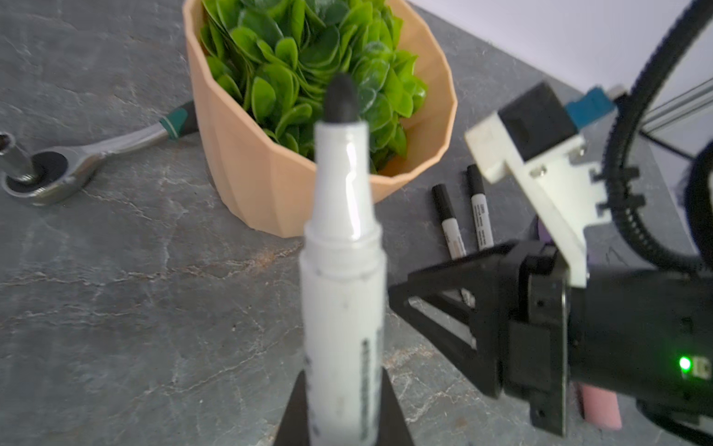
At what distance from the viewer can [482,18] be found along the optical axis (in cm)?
45.8

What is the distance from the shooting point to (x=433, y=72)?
7.41 inches

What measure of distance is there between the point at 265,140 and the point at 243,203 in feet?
0.235

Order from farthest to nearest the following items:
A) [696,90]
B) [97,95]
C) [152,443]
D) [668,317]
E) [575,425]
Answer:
[696,90] → [575,425] → [97,95] → [152,443] → [668,317]

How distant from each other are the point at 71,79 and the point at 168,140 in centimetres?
7.3

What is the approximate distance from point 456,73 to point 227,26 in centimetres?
34.9

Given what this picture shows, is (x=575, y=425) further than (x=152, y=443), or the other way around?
(x=575, y=425)

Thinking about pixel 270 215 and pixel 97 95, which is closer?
pixel 270 215

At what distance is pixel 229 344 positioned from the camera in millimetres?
194

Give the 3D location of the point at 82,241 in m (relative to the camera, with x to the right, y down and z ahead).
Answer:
(-0.163, 0.010, 0.174)

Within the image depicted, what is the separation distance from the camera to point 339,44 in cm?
14.3

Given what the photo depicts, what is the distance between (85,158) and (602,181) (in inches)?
11.19

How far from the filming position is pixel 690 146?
2.085 ft

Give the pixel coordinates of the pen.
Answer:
(341, 274)

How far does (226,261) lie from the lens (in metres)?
0.208

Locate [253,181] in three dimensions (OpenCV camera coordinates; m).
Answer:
(-0.050, -0.019, 0.148)

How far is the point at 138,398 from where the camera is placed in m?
0.166

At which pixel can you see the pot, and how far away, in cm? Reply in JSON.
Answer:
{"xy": [270, 180], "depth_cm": 14.0}

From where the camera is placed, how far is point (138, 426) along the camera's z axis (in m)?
0.162
